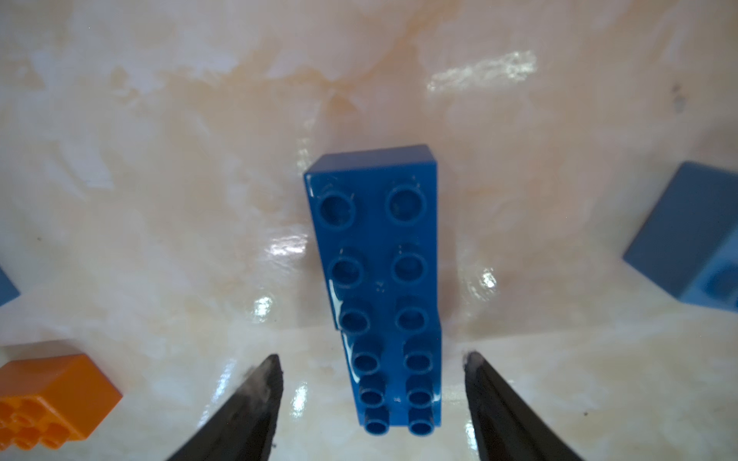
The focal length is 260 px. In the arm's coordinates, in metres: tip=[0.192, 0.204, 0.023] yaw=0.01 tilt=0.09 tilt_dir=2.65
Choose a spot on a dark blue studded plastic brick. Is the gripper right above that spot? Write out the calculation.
Dark blue studded plastic brick: at (373, 196)
Where the gripper would land: (371, 370)
Gap right in the picture ≈ 0.001 m
Gap up in the picture ≈ 0.065 m
Picture right, in the arm's axes = (cos(yaw), sin(yaw)) = (cos(0.01), sin(0.01)) = (1.000, 0.010)
Picture up, in the arm's axes = (-sin(yaw), cos(yaw)) = (-0.010, 1.000)
Move = gap right * picture right + gap up * picture up = 0.001 * (1.000, 0.010) + 0.065 * (-0.010, 1.000) = (0.000, 0.065) m
New position = tip + move = (0.192, 0.204) + (0.000, 0.065) = (0.192, 0.269) m
Distance to move = sqrt(0.000^2 + 0.065^2) = 0.065 m
Lined up (within 0.02 m)? 0.065 >= 0.02, so no
